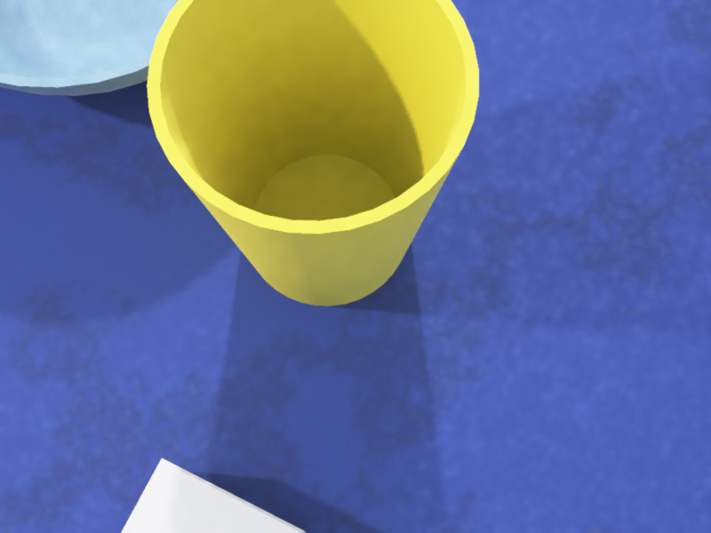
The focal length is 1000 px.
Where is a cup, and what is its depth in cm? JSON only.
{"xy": [315, 128], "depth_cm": 32.4}
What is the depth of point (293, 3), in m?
0.267
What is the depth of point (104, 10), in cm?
35.7
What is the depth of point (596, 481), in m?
0.310
